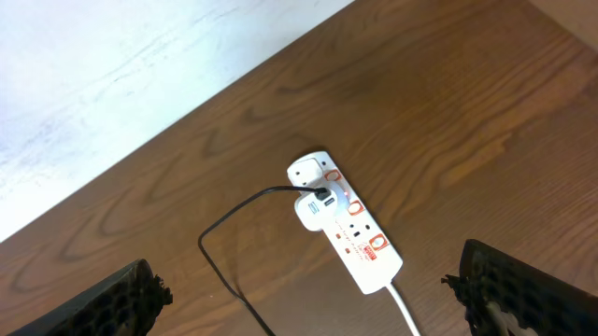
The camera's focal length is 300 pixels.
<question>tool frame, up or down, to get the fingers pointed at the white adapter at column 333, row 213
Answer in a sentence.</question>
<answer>In the tool frame, pointing straight at the white adapter at column 333, row 213 requires the gripper to move down.</answer>
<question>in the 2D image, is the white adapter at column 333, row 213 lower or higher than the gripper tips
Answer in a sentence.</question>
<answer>In the 2D image, the white adapter at column 333, row 213 appears higher than the gripper tips.</answer>
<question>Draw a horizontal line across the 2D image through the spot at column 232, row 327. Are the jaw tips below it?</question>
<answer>No.</answer>
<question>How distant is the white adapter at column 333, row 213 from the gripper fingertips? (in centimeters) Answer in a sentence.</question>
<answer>From the end effector fingertips to the white adapter at column 333, row 213 it is 30.5 centimeters.</answer>
